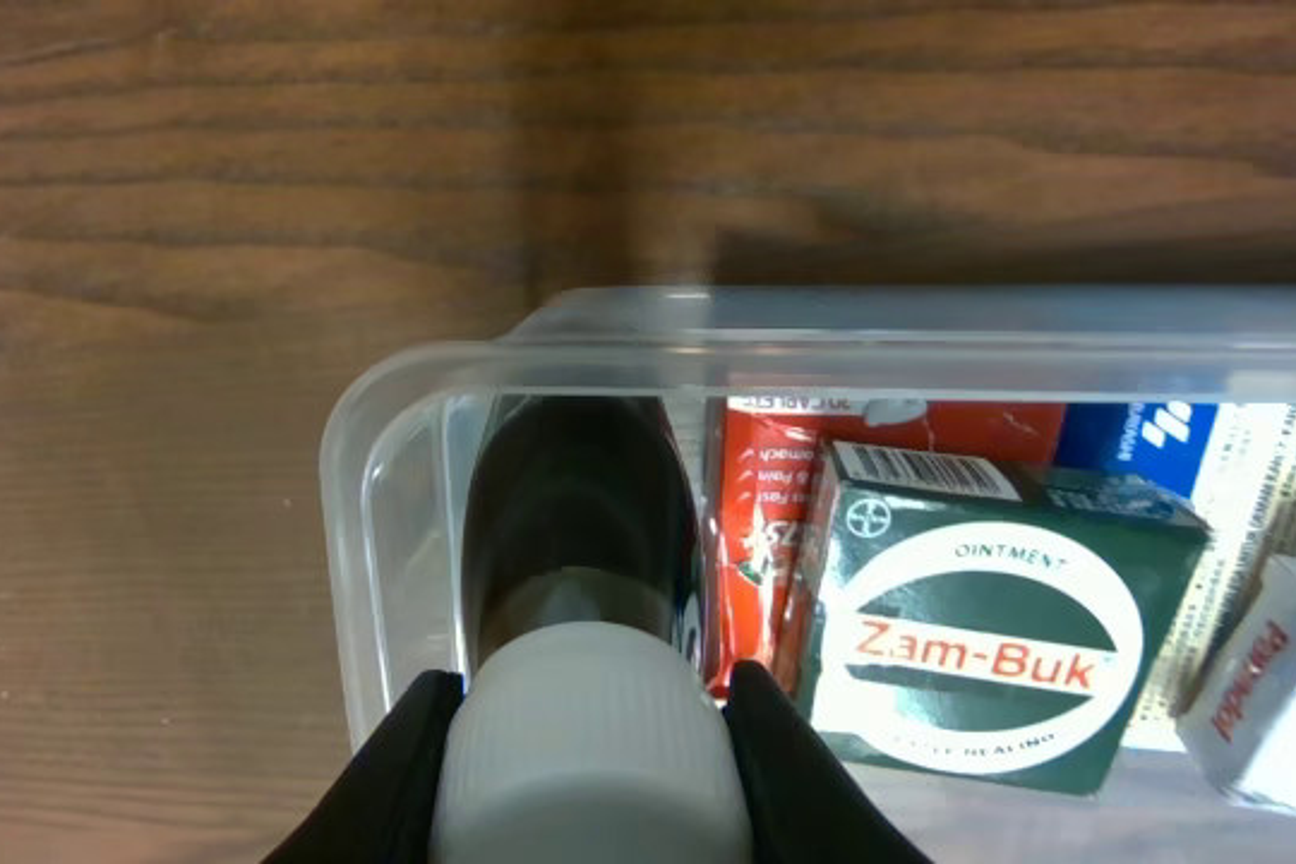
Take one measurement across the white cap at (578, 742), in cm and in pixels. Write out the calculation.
True span ≈ 2.7 cm
Edge pixels: (447, 742), (728, 742)
Span in the image = 728 − 447 = 281 px
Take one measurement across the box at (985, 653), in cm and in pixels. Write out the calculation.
True span ≈ 6.2 cm
Edge pixels: (967, 775), (1014, 464)
Span in the image = √((1014 − 967)² + (775 − 464)²) = 315 px
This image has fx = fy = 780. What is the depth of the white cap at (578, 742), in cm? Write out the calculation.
Distance = focal length × true span ÷ span in the image = 780 × 2.7 ÷ 281 = 7.5 cm
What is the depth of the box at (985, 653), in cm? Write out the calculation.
Distance = focal length × true span ÷ span in the image = 780 × 6.2 ÷ 315 = 15.4 cm
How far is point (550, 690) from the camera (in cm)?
7.6
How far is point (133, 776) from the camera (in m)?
0.273
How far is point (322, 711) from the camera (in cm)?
25.3
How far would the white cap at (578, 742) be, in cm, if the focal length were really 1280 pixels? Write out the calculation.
Distance = focal length × true span ÷ span in the image = 1280 × 2.7 ÷ 281 = 12.3 cm
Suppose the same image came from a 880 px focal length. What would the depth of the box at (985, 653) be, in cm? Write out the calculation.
Distance = focal length × true span ÷ span in the image = 880 × 6.2 ÷ 315 = 17.3 cm
